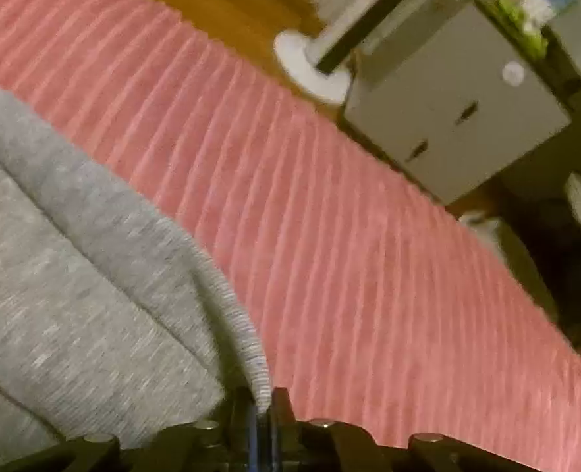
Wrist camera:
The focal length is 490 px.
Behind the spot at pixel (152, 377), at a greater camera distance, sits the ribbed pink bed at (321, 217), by 15.4 cm.
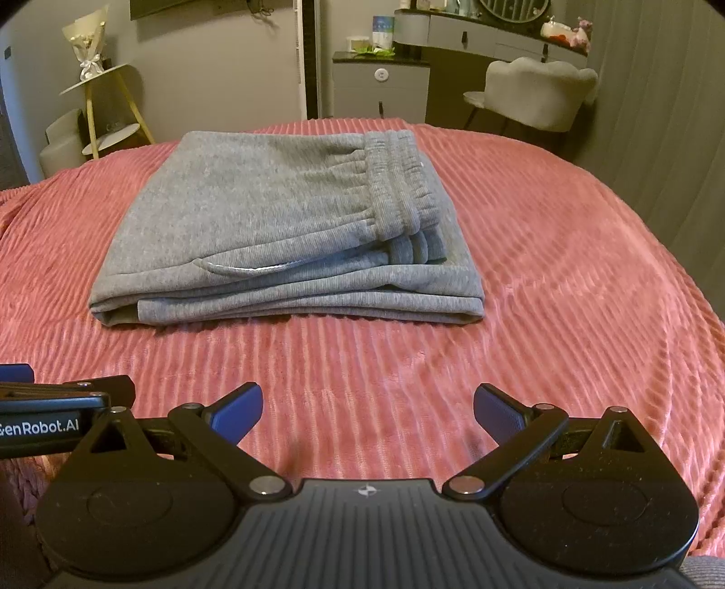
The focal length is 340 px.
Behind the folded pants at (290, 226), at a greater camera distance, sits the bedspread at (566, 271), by 6.9 cm.
